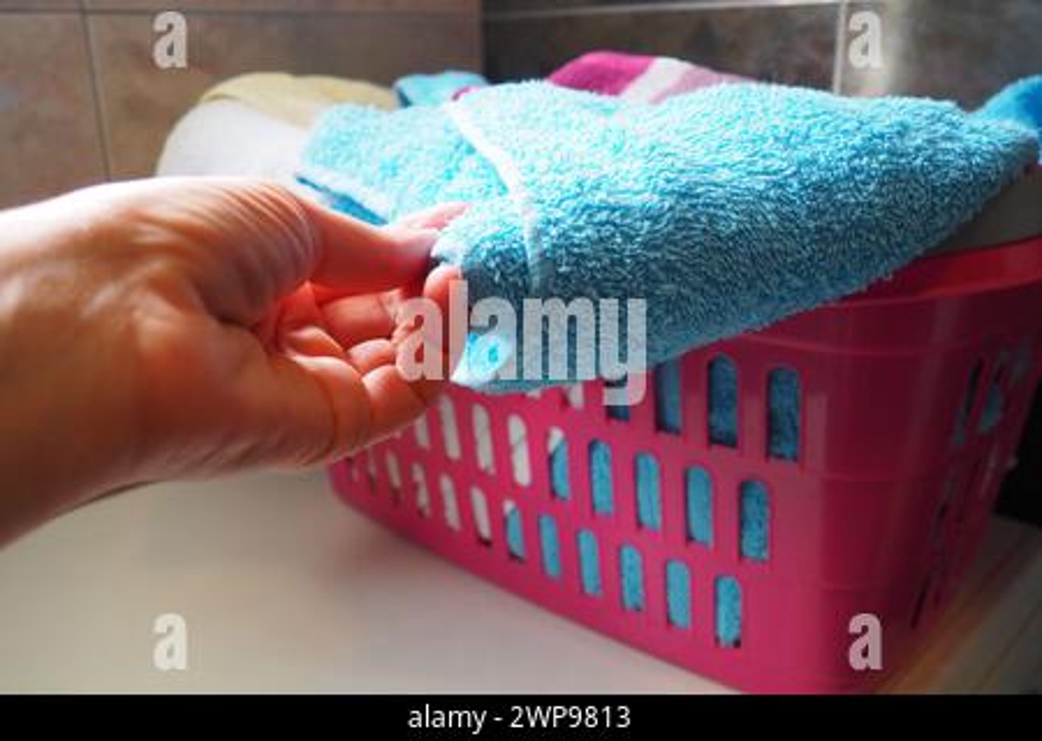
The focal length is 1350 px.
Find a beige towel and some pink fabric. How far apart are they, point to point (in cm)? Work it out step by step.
Beige towel: pixel (299, 93), depth ≈ 101.9 cm
Pink fabric: pixel (637, 75), depth ≈ 95.7 cm
Offset across the image ≈ 24.9 cm
Depth offset = 101.9 − 95.7 = 6.2 cm
Distance = √(offset across the image² + depth offset²) = √(24.9² + 6.2²) = 25.7 cm
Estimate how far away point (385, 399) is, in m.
0.653
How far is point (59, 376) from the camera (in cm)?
58.7
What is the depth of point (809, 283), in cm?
69.2
